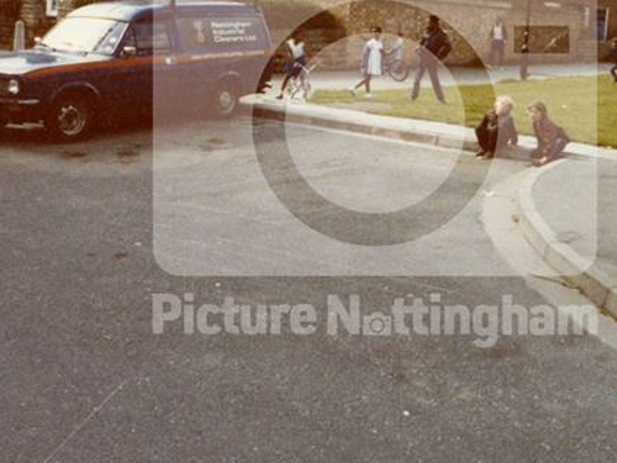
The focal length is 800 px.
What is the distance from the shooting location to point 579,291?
6.04 metres

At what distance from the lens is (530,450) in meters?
3.75

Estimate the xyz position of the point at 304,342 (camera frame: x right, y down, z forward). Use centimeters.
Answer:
(-1, 65, 495)

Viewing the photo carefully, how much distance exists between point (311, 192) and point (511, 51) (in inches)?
1064

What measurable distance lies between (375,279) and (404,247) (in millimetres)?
1045

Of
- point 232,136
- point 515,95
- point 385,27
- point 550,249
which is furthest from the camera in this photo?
point 385,27

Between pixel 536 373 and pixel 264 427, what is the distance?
1628 mm

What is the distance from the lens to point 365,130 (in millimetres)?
13930

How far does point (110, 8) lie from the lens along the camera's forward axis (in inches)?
500

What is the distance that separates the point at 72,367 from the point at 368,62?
15.3 m

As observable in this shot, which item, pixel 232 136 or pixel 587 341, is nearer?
pixel 587 341

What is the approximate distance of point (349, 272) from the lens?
634cm

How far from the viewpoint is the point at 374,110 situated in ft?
51.8

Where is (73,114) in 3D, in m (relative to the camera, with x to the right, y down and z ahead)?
(-3.26, -1.66, 11.45)

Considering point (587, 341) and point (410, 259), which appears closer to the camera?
point (587, 341)

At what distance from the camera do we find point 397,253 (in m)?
6.95

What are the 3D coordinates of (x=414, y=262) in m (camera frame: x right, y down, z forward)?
(0.89, 0.24, 6.69)

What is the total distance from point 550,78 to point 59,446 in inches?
996

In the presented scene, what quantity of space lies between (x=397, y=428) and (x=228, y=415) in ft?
2.66

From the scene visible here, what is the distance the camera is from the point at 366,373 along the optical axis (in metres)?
4.54

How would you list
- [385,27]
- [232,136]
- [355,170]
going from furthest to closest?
[385,27]
[232,136]
[355,170]

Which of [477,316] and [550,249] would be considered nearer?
[477,316]

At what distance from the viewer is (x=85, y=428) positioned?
3.88 metres
